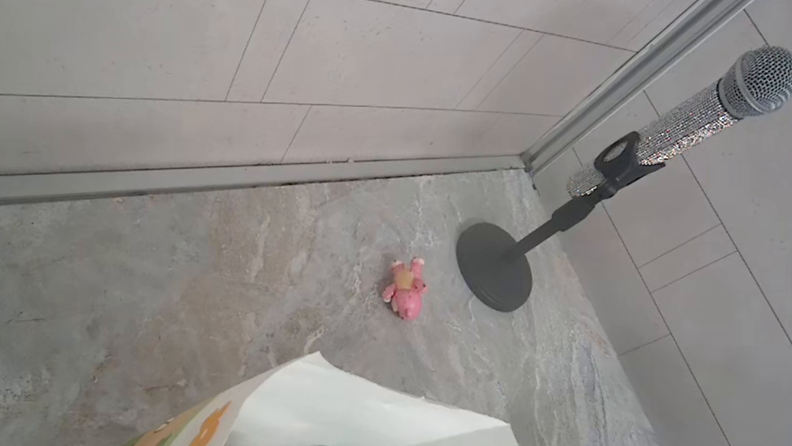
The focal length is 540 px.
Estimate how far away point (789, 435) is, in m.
0.68
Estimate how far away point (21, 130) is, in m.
0.44
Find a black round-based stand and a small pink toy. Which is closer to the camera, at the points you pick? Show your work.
Black round-based stand: at (498, 275), depth ~ 69.6 cm
Small pink toy: at (406, 293), depth ~ 58.7 cm
Comparison: 58.7 < 69.6
Answer: small pink toy
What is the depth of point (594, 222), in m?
0.84
